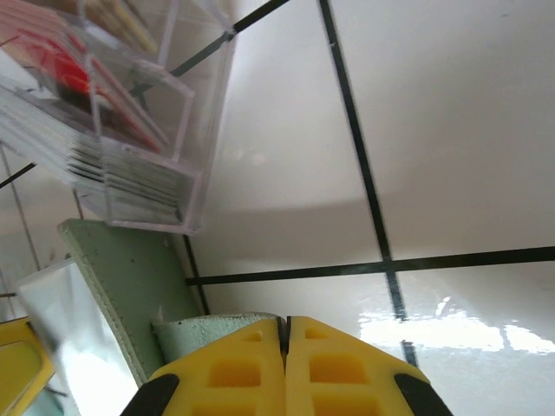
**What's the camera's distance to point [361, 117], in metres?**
0.113

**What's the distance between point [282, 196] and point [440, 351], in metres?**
0.078

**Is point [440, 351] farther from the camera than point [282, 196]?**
No.

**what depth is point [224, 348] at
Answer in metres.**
0.073

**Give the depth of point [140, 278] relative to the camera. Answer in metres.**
0.145

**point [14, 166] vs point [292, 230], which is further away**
point [14, 166]

